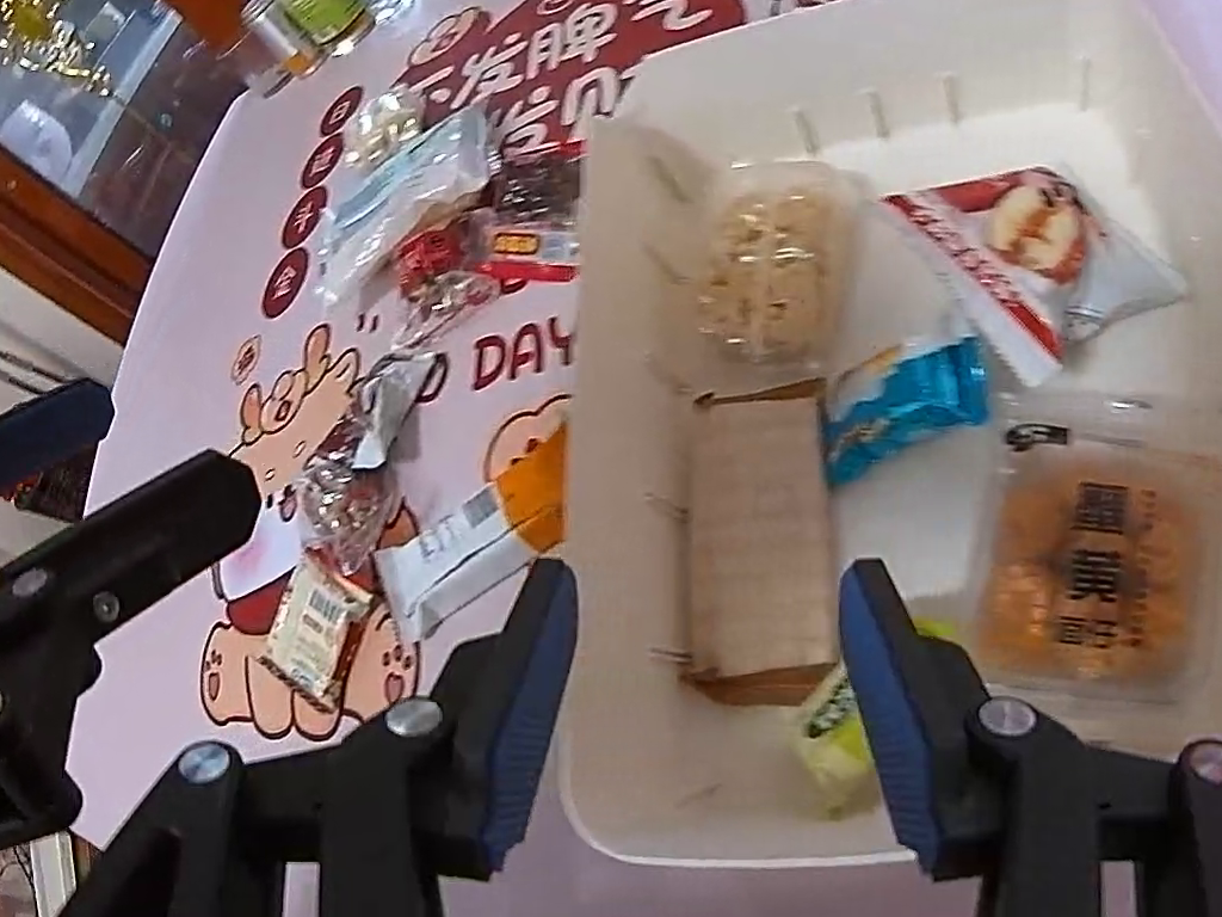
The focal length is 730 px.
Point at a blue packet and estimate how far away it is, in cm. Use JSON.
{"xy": [913, 392], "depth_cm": 25.0}
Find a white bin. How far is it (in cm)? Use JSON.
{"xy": [1025, 63], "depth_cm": 30.0}
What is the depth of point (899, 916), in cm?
20.7
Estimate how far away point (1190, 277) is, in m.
0.25
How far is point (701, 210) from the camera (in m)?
0.36
